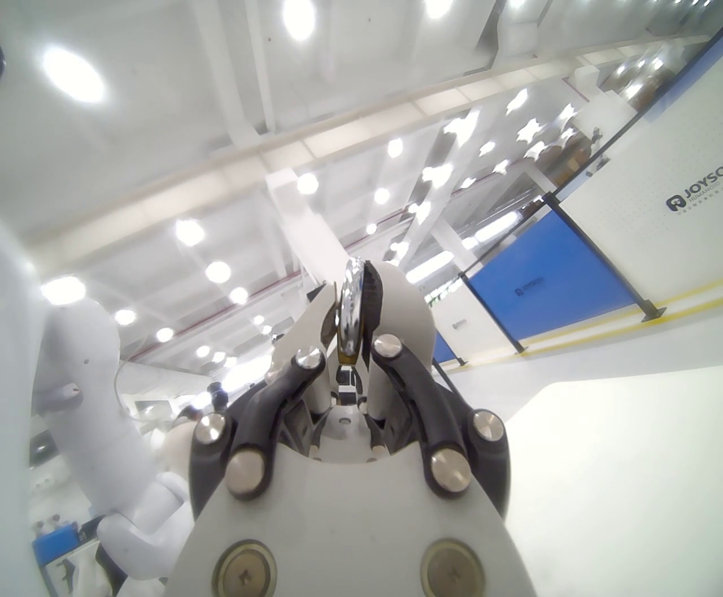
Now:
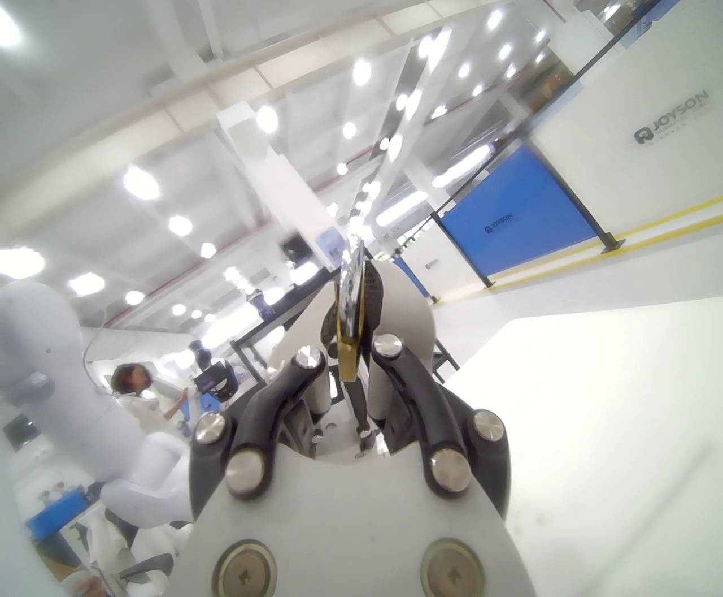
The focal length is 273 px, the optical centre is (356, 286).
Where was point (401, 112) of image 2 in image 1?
[429, 182]
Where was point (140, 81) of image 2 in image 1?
[203, 145]
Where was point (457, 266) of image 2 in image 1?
[485, 328]
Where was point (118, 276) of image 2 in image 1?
[153, 313]
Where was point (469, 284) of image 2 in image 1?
[498, 348]
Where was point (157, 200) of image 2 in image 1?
[201, 246]
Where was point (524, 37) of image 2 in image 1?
[549, 116]
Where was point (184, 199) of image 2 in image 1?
[226, 247]
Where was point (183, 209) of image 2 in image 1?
[223, 256]
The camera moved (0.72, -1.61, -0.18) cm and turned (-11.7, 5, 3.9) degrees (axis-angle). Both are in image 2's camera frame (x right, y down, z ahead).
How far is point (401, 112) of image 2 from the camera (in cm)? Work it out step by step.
In image 1: (429, 182)
Lens distortion: small
Corrected for the turn = (429, 182) rotated by (11.7, -5, -3.9) degrees = (401, 110)
Shift in y = 110 - 112 = -2 px, too small to triangulate
Depth: about 440.7 cm
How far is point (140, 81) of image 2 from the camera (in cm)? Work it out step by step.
In image 1: (203, 145)
Lens distortion: too large to triangulate
Depth: about 208.0 cm
